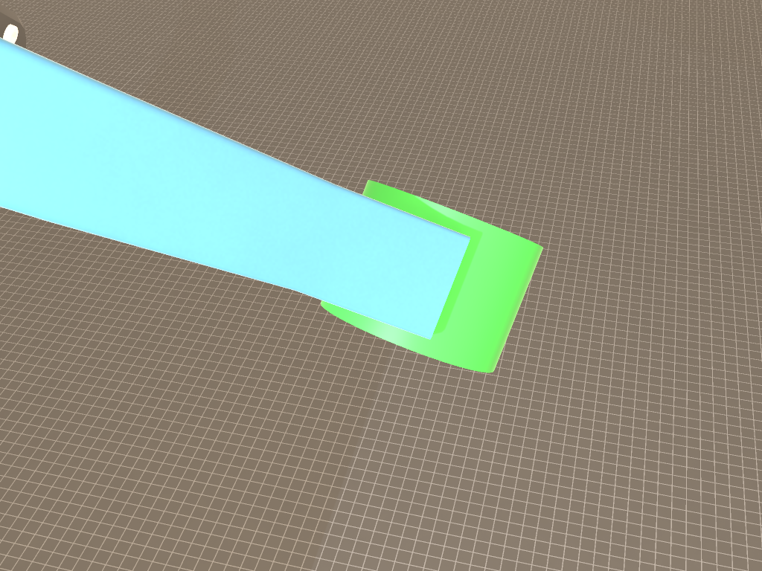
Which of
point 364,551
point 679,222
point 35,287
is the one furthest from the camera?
point 679,222

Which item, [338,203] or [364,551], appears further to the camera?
[364,551]

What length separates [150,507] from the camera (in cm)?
127.9

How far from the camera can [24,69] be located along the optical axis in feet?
0.49

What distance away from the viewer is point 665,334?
1.53 m

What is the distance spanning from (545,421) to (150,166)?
1.29 metres

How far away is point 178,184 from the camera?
161 mm

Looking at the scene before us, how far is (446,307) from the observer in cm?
18.8

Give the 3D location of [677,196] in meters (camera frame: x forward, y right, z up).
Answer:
(1.845, 0.603, 0.181)

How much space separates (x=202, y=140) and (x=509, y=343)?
4.555ft

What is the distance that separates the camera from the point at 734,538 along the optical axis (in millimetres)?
1224

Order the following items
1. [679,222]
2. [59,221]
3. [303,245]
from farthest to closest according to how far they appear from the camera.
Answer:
[679,222]
[303,245]
[59,221]

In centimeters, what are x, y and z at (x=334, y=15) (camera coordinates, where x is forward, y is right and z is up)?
(255.8, -13.1, 76.0)

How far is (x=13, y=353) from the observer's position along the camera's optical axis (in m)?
1.52

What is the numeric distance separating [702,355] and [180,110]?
4.321ft

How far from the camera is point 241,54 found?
2.38m

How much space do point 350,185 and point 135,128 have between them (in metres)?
1.75

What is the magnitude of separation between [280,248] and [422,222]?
0.03 m

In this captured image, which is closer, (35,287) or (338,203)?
(338,203)

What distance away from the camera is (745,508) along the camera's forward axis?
4.134 ft

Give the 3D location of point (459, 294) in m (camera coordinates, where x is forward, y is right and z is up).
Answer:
(0.188, 0.016, -0.002)

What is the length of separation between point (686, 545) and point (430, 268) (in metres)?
1.17

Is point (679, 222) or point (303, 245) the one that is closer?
point (303, 245)
